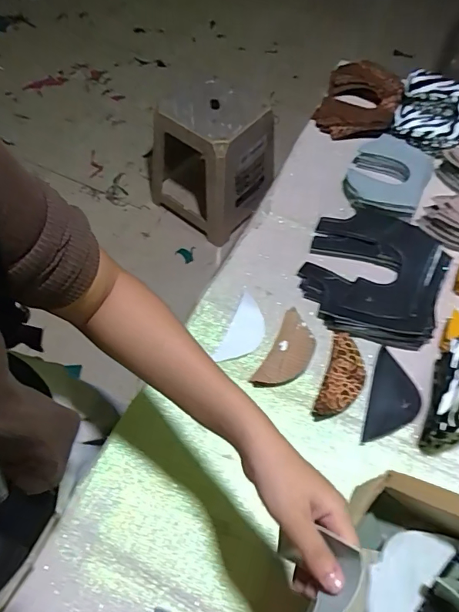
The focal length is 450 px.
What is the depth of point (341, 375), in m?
0.569
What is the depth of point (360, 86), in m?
0.821
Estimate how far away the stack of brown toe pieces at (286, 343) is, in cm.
59.6
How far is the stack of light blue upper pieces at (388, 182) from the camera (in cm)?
73.9
